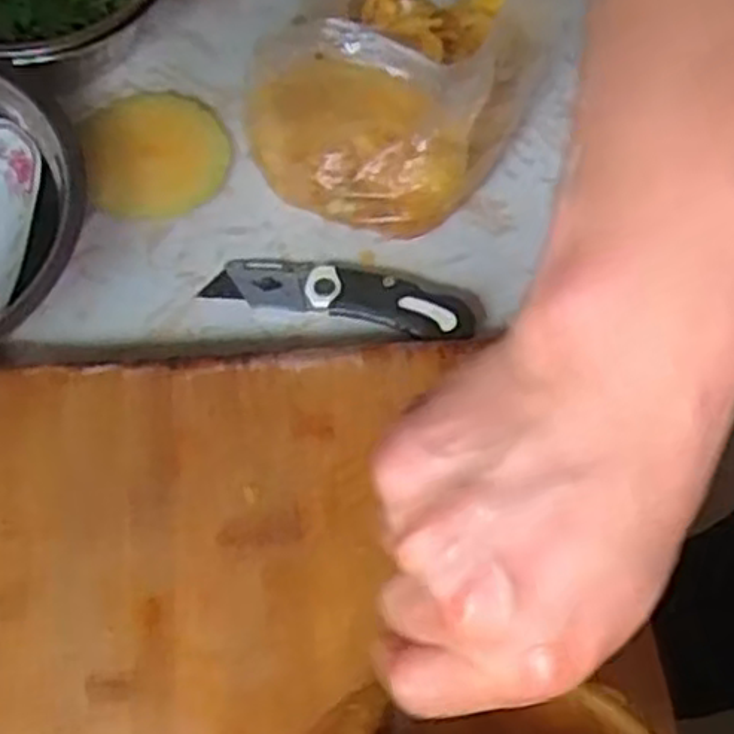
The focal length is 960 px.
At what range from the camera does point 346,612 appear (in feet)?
1.348

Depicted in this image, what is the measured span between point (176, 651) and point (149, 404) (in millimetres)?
116

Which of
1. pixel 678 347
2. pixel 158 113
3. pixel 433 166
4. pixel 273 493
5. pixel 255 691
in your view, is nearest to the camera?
pixel 678 347

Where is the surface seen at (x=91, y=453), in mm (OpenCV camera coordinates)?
(-128, 40, 437)

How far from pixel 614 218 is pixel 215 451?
24.9 centimetres

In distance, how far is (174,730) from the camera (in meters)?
0.385

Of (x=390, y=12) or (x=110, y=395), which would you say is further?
(x=390, y=12)

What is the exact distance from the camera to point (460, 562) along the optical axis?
25.0cm

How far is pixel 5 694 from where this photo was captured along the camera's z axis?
381mm

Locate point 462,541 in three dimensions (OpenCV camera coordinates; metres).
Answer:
(0.025, 0.045, 0.251)

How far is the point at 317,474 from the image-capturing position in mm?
439

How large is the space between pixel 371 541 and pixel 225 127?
0.272m

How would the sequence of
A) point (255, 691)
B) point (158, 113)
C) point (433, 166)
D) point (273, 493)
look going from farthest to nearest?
point (158, 113), point (433, 166), point (273, 493), point (255, 691)

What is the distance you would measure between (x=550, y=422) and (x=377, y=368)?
0.733 ft

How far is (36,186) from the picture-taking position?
48.8cm

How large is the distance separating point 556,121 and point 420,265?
0.133 m

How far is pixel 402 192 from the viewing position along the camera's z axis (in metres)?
0.508

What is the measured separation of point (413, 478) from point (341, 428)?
193 mm

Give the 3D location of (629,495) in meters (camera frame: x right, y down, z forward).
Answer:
(0.067, 0.033, 0.251)

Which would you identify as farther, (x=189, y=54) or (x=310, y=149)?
(x=189, y=54)

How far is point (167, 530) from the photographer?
16.73 inches

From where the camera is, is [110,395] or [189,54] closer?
[110,395]

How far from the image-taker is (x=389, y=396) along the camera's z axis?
46.1 cm
